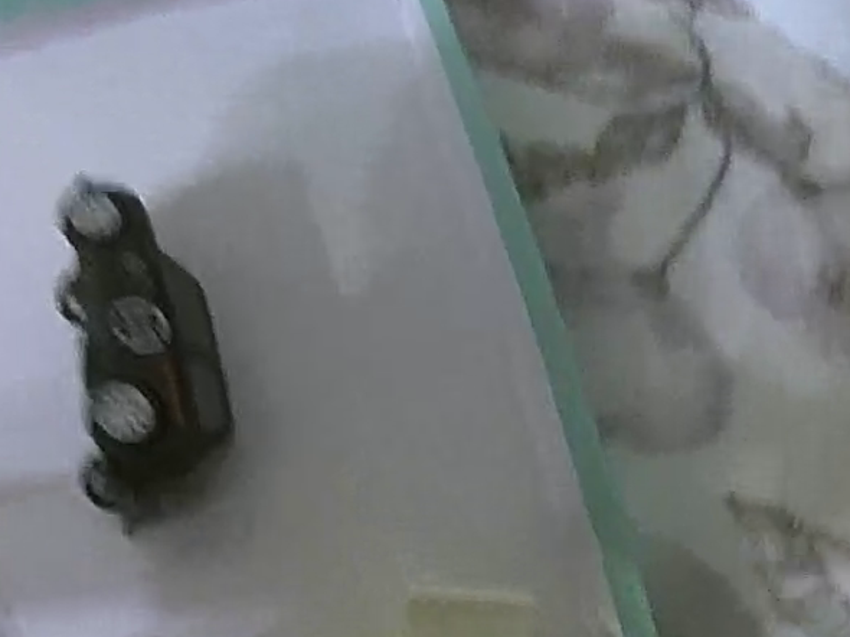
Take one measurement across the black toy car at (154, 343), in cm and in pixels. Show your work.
Real size: about 2.6 cm
Opposite edges: (80, 353), (215, 335)
Size in pixels = sqrt((215 - 80)^2 + (353 - 335)^2) = 136 px
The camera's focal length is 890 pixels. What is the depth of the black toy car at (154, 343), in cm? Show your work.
Depth = focal length * real size / size in pixels = 890 * 2.6 / 136 = 17.0 cm
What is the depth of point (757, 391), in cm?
19.2
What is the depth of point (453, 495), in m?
0.18
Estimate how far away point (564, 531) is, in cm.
17.9
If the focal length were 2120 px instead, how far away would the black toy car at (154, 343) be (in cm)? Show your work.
Depth = focal length * real size / size in pixels = 2120 * 2.6 / 136 = 40.5 cm
